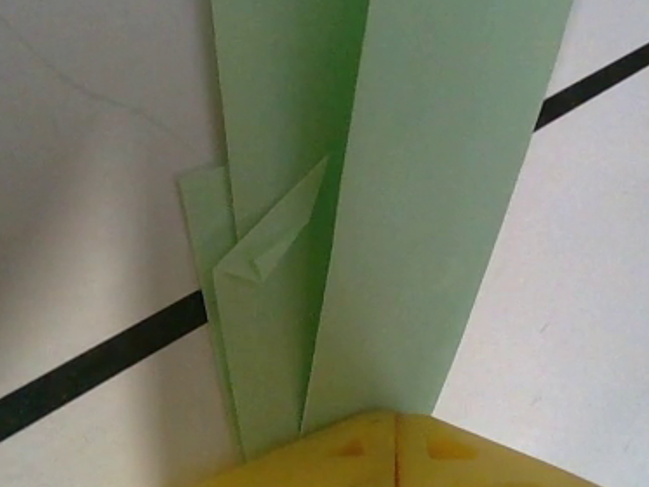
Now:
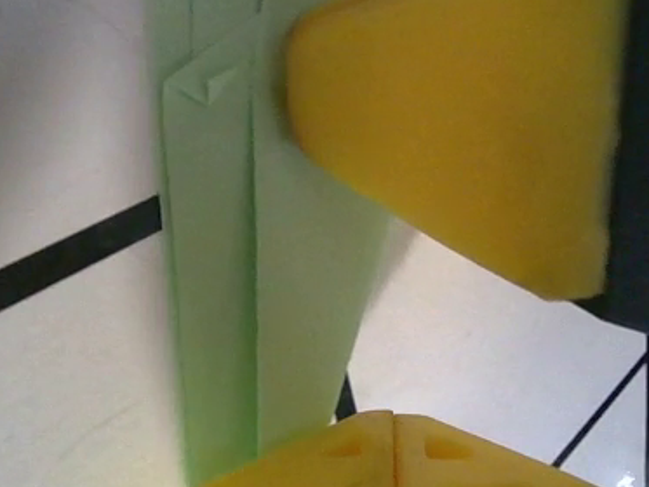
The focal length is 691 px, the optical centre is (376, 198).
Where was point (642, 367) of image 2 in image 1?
out of view
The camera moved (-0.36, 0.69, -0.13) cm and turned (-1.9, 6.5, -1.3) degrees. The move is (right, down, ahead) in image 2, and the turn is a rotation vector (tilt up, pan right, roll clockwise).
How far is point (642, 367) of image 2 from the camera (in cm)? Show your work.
Same point in image 1: out of view, so can't triangulate
Depth by eye ≈ 18.7 cm
